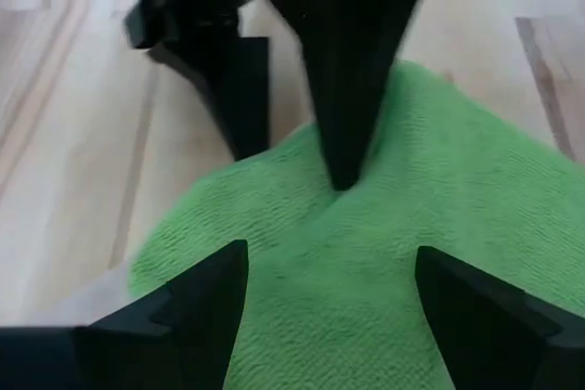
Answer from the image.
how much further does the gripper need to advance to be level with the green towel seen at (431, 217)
18 mm
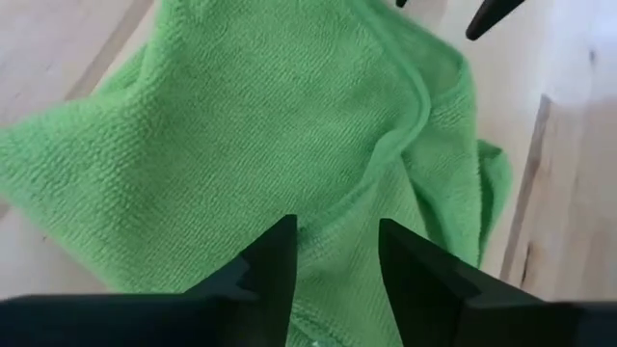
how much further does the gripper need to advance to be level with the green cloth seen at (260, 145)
26 mm
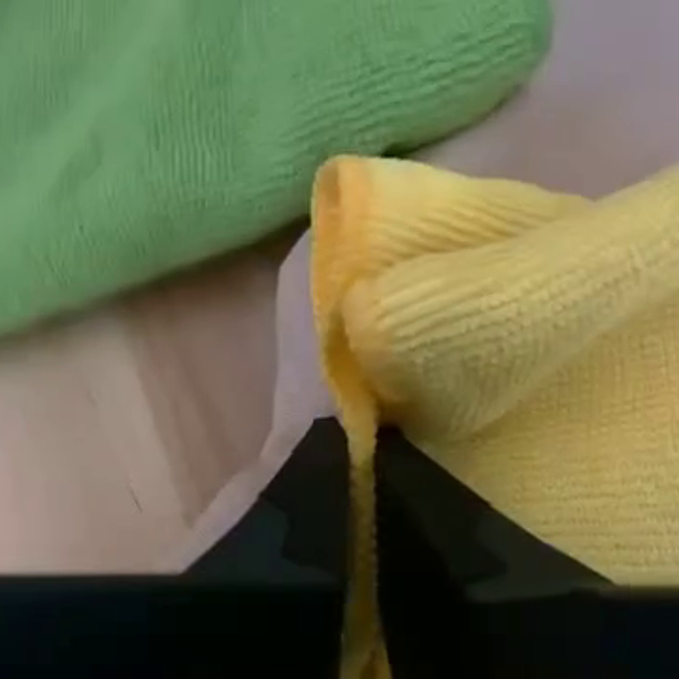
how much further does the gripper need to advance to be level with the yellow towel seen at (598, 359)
15 mm
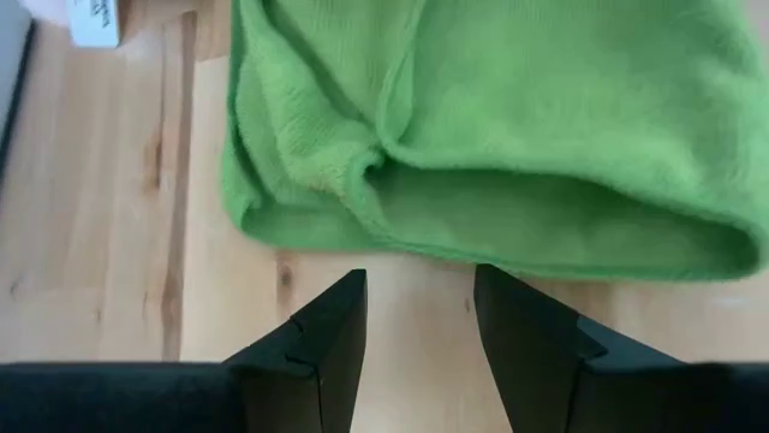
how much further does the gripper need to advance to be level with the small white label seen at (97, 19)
138 mm
